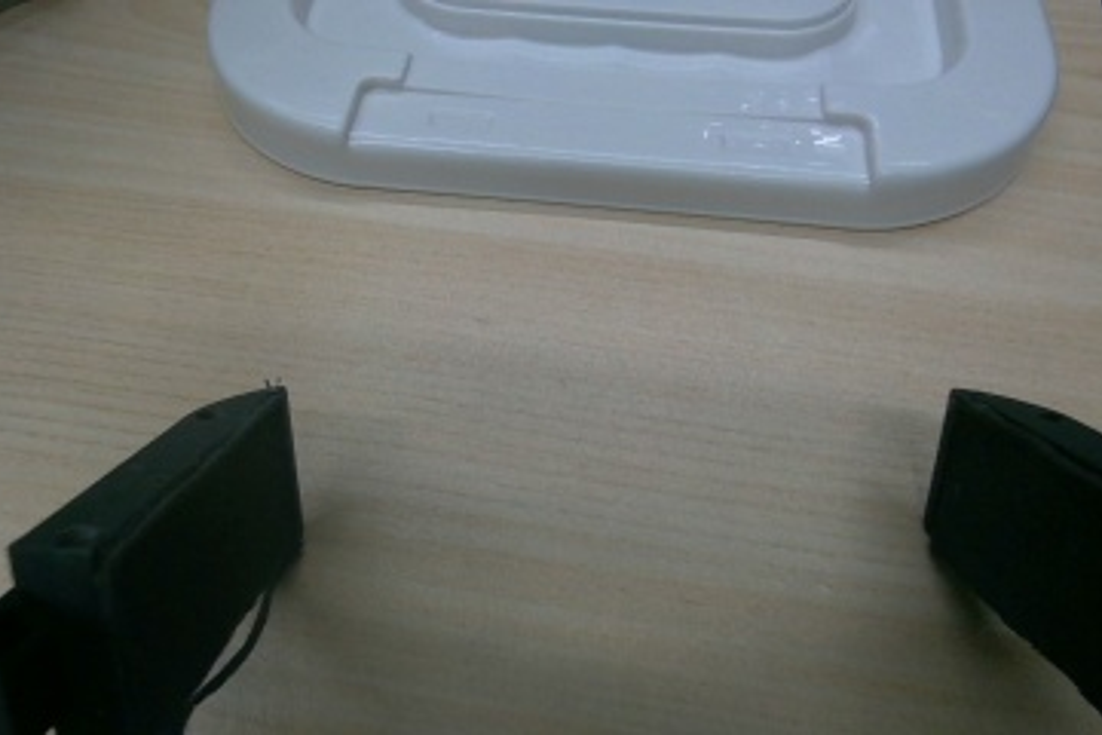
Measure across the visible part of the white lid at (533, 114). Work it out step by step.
True size: about 15.1 cm
Edge pixels: (234, 114), (1045, 114)
Apparent size = 1045 - 234 = 811 px
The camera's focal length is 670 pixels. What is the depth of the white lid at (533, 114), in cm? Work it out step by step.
Depth = focal length * true size / apparent size = 670 * 15.1 / 811 = 12.5 cm
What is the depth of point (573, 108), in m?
0.125
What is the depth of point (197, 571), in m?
0.061
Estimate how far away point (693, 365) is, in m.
0.111
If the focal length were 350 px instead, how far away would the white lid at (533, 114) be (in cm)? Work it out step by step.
Depth = focal length * true size / apparent size = 350 * 15.1 / 811 = 6.5 cm
